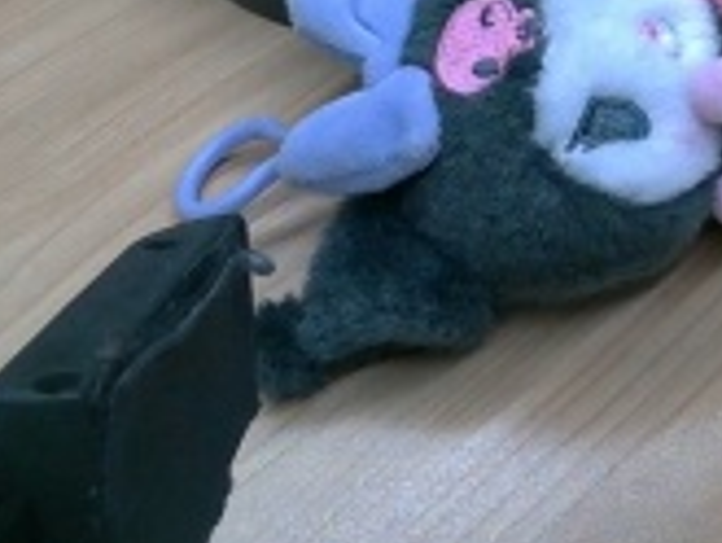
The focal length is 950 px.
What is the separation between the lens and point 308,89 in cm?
22.1

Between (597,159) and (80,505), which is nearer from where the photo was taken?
(80,505)

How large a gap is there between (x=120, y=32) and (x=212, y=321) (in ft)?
0.569

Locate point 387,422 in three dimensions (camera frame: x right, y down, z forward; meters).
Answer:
(0.005, 0.026, 0.164)

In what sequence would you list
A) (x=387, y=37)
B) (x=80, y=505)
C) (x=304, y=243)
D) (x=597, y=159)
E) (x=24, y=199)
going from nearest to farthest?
(x=80, y=505), (x=597, y=159), (x=387, y=37), (x=304, y=243), (x=24, y=199)

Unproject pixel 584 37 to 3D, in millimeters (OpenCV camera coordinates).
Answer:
(35, -37, 145)

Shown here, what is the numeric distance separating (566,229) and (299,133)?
47 millimetres

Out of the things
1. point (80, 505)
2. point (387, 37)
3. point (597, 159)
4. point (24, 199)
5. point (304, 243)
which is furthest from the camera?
point (24, 199)

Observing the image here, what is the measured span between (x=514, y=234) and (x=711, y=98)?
3.7cm

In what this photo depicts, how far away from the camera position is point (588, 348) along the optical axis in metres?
0.166

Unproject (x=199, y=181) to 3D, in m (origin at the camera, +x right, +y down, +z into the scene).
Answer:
(-0.033, -0.019, 0.203)

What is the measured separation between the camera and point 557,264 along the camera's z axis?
0.148 m

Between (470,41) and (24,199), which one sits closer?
(470,41)

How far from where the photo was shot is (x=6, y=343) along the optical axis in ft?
0.621

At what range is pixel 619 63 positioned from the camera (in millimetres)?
144

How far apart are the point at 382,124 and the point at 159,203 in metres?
0.071

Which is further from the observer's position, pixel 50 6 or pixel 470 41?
pixel 50 6

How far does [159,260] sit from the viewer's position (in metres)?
0.093

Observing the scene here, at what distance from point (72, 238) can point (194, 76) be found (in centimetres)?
5.1

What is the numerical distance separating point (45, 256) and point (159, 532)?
0.431 feet

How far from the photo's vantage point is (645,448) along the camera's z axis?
152 millimetres

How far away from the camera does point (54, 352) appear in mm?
78

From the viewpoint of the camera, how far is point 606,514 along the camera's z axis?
147 mm
